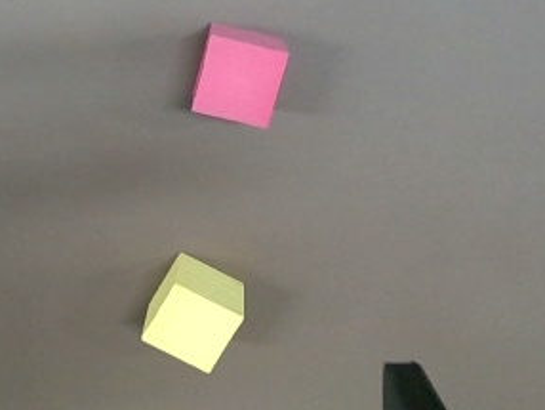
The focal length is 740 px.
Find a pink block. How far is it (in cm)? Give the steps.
Pixel: (242, 67)
Edges: (230, 119), (251, 32)
Size in the image = sqrt((251 - 230)^2 + (119 - 32)^2) = 89 px
Actual size: about 6.7 cm
Depth = focal length * actual size / size in the image = 740 * 6.7 / 89 = 55.7 cm
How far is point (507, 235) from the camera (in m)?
0.63
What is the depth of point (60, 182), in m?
0.62
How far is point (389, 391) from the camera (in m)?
0.14
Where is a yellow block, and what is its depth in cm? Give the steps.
Pixel: (197, 309)
Edges: (172, 356), (217, 271)
Size in the image = sqrt((217 - 172)^2 + (356 - 271)^2) = 96 px
Actual size: about 7.7 cm
Depth = focal length * actual size / size in the image = 740 * 7.7 / 96 = 59.4 cm
